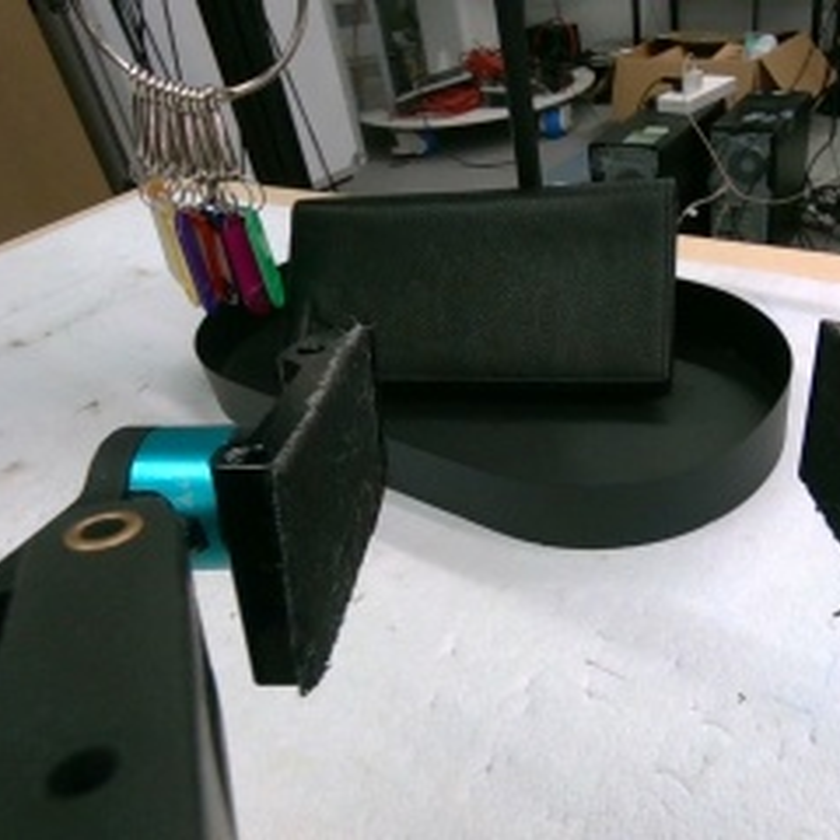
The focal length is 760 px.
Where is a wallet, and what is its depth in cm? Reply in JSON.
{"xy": [505, 285], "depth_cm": 33.9}
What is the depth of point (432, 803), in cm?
20.0
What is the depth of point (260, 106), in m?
1.388
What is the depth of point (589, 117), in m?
3.180
